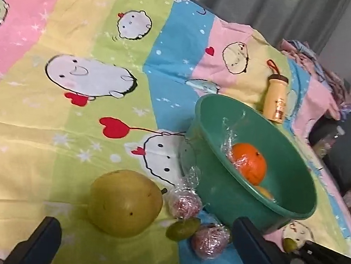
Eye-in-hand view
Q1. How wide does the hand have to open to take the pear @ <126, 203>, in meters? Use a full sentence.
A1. The true width of the pear @ <126, 203> is 0.057 m.

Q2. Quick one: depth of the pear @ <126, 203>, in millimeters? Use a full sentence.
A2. Seen from the camera, the pear @ <126, 203> lies at a depth of 149 mm.

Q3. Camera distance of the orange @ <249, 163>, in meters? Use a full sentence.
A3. The orange @ <249, 163> lies at roughly 0.260 m from the camera.

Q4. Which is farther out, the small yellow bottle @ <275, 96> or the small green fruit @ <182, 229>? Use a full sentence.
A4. From the camera's viewpoint, the farther of the small yellow bottle @ <275, 96> and the small green fruit @ <182, 229> is the small yellow bottle.

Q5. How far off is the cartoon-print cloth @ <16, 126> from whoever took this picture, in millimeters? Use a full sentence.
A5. The camera is separated from the cartoon-print cloth @ <16, 126> by 205 mm.

